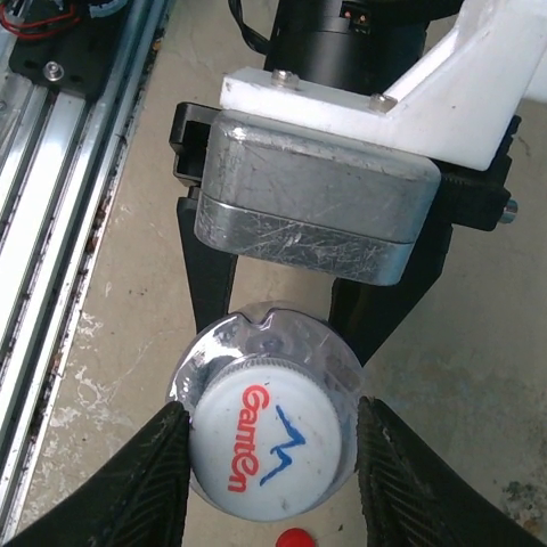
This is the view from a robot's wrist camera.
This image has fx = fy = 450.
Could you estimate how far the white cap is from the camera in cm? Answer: roughly 8.8 centimeters
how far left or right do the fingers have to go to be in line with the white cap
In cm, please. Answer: left 0.2 centimeters
